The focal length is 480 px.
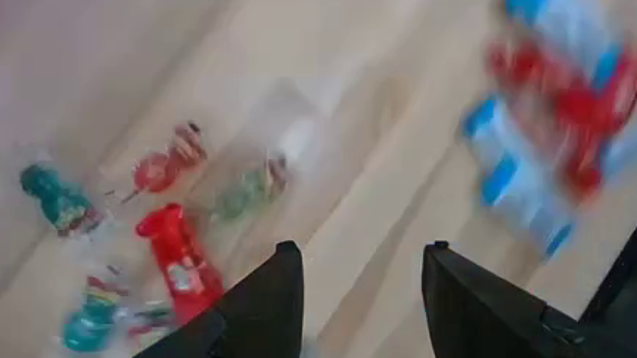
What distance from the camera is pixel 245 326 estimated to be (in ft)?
0.223

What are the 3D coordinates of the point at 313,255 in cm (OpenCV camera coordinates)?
(-0.4, 5.3, 33.3)

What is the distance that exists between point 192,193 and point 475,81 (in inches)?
8.63

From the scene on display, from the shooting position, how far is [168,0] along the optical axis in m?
0.296

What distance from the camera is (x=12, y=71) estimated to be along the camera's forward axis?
278 mm

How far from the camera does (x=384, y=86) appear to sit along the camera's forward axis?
1.104 feet

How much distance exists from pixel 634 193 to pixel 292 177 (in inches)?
11.61

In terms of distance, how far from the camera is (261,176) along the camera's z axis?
0.319 metres

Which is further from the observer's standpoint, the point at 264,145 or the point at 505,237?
the point at 505,237

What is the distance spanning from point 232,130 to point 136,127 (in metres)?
0.059

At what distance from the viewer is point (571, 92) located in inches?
13.85

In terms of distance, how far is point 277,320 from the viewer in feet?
0.244

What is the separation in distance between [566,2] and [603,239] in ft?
0.640

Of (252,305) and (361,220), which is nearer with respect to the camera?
(252,305)

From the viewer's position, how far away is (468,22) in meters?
0.349

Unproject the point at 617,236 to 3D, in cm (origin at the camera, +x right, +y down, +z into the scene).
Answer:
(25.2, 4.9, 39.8)

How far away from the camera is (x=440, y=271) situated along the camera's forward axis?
0.092 metres

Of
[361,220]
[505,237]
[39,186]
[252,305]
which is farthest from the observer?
[505,237]

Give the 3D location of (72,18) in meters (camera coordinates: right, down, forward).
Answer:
(-0.146, -0.096, 0.284)

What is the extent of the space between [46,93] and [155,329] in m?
0.160

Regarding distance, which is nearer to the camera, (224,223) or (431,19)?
(224,223)

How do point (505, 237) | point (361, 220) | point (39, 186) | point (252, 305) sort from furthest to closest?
point (505, 237) → point (361, 220) → point (39, 186) → point (252, 305)

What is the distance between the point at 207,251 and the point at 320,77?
5.46 inches
